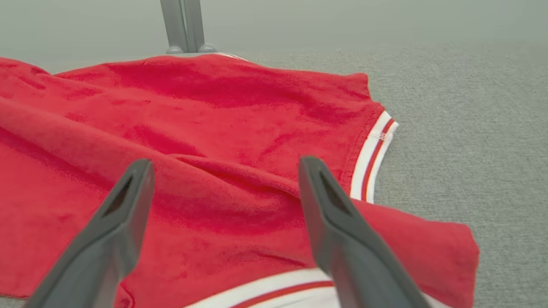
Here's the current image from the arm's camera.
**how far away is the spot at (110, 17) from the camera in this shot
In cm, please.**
65.7 centimeters

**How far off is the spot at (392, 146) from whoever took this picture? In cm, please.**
29.1 centimeters

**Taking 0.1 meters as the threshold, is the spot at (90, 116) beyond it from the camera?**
yes

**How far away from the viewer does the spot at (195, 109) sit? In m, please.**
0.291 meters

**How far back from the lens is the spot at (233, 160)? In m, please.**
0.253 meters

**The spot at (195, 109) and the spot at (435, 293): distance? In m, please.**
0.203 meters

